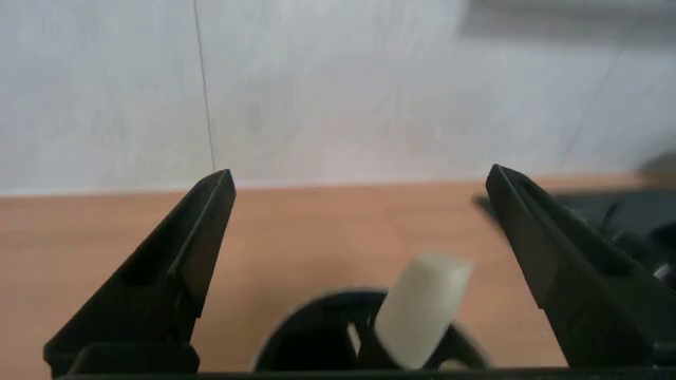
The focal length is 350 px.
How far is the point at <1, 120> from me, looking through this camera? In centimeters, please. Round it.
54 centimeters

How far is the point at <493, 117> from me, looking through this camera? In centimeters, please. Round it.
74 centimeters

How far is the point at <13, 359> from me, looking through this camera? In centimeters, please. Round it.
34 centimeters

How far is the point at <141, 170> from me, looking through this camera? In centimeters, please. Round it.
64 centimeters

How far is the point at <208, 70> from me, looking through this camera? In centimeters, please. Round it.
56 centimeters

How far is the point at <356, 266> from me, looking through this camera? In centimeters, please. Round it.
52 centimeters

